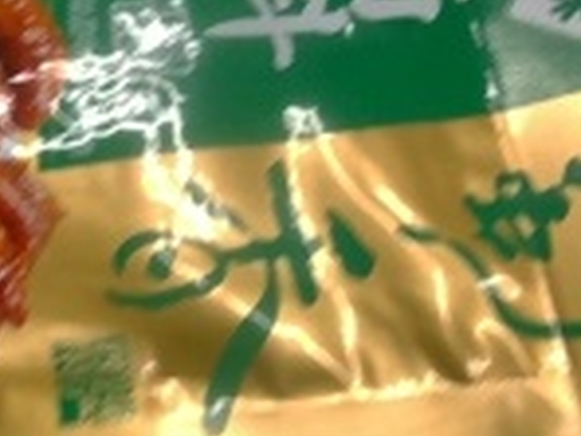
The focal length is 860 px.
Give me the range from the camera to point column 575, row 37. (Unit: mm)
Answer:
Approx. 154 mm
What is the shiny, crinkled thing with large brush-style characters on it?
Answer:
A plastic package
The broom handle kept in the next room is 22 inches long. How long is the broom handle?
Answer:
The broom handle is 22 inches long.
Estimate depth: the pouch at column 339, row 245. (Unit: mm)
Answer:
Approx. 144 mm
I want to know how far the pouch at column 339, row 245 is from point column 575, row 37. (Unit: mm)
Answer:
Approx. 55 mm
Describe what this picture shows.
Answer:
A blurry close-up of a shiny gold and green plastic package with large brush-style characters and something glossy and reddish at the left edge.
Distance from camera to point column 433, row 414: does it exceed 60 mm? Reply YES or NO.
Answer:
YES
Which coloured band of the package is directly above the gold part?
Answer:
The green band
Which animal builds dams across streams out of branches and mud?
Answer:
The beaver
